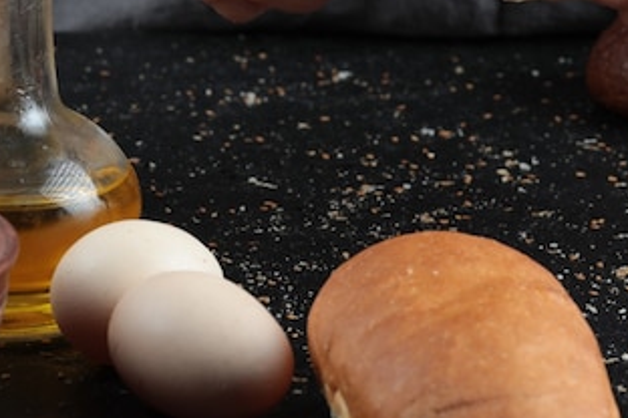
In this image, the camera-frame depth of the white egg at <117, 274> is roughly 94.4 centimetres.
